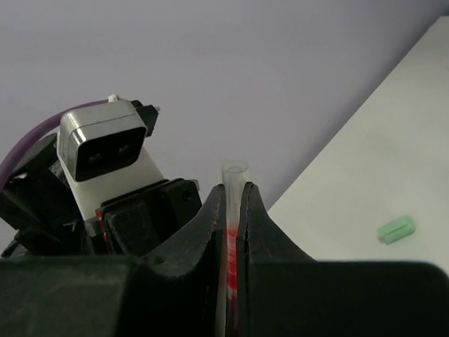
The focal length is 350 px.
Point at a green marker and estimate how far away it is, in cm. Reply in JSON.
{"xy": [402, 226], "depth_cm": 44.3}
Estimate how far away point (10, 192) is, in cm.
24.9
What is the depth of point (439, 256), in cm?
39.9
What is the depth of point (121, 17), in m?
0.560
